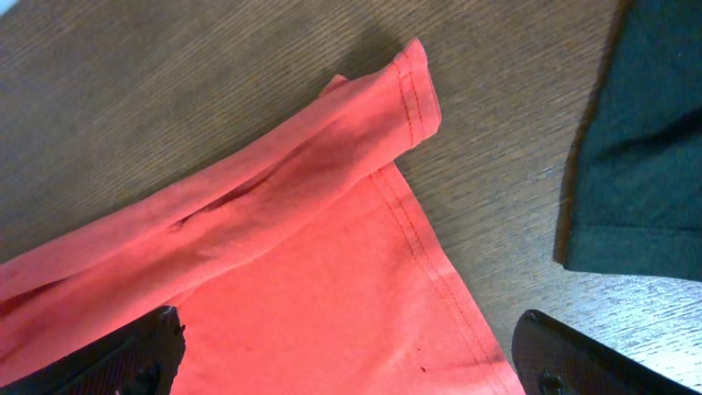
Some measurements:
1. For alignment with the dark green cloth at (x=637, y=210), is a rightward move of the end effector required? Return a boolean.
True
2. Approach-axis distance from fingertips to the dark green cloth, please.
7.7 centimeters.
